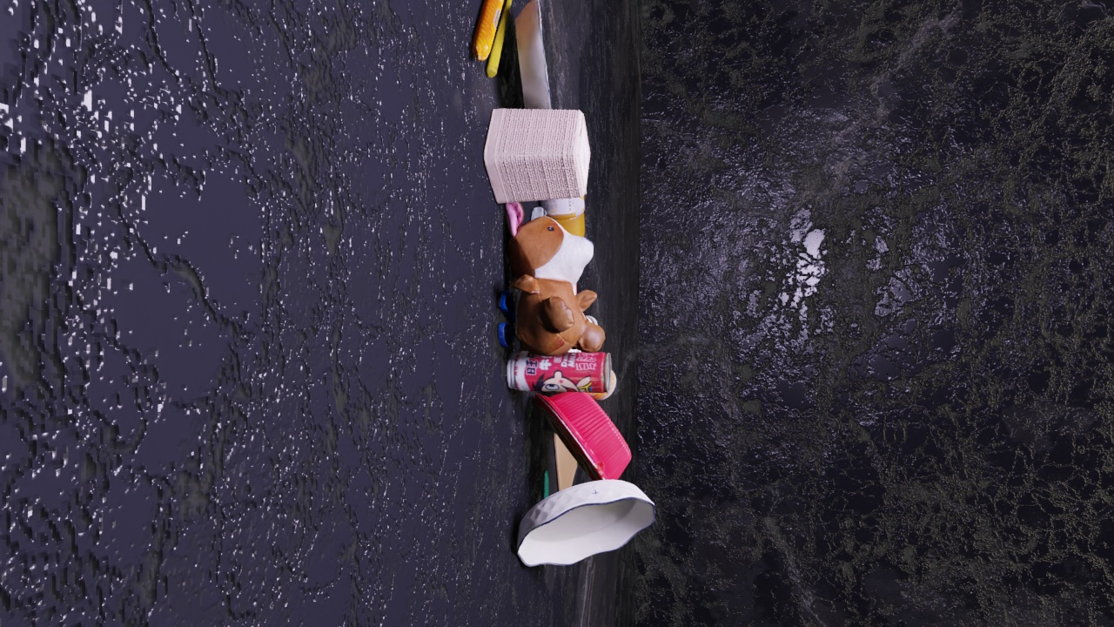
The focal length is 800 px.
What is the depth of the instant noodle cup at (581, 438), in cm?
119.1
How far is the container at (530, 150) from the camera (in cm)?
96.8
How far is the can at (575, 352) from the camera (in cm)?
130.3
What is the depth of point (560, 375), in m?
1.028
